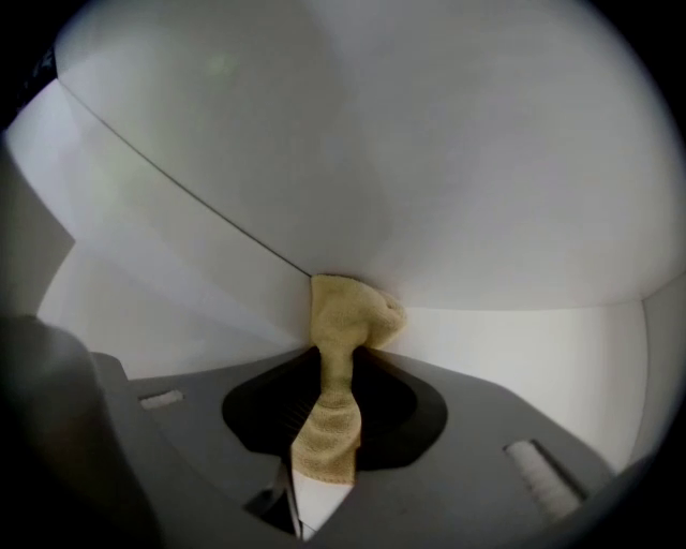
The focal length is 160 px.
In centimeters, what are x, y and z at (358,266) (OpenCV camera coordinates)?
(0.9, -0.3, 9.0)

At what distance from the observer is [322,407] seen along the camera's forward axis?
0.319ft

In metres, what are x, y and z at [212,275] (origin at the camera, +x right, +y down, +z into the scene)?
(-0.058, 0.002, 0.062)

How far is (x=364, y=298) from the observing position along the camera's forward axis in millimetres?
99

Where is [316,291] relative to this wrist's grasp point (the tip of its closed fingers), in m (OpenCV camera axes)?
(-0.010, -0.039, 0.005)

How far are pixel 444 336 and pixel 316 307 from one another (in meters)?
0.094

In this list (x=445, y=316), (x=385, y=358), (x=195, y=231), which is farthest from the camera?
(x=445, y=316)

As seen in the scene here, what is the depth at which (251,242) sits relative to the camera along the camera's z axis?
7.7 centimetres

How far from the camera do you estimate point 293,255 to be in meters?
0.086

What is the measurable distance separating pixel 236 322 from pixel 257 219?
0.166 feet

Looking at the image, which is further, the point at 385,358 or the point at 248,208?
the point at 385,358

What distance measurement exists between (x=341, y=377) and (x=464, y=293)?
3.68 inches

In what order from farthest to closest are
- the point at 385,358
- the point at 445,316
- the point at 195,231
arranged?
the point at 445,316, the point at 385,358, the point at 195,231

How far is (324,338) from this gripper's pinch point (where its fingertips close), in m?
0.012

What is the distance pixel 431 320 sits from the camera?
11.1cm

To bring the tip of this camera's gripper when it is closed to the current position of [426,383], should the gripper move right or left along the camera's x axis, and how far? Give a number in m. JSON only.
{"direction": "right", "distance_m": 0.043}

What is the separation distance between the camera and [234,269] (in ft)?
0.230

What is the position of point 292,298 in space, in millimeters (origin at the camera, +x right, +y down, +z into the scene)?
(-32, 18, 100)

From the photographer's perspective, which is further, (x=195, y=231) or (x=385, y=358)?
(x=385, y=358)

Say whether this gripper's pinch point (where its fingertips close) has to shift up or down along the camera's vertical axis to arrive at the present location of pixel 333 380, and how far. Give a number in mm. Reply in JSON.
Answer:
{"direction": "down", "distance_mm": 21}

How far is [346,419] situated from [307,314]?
0.087 meters

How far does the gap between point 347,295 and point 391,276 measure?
2.9 centimetres

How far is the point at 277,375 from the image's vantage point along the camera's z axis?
6.2 cm

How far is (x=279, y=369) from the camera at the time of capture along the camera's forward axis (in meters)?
0.068

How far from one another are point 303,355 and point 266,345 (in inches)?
0.93

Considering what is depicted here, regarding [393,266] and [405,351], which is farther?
[405,351]

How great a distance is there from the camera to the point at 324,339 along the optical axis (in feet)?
0.327
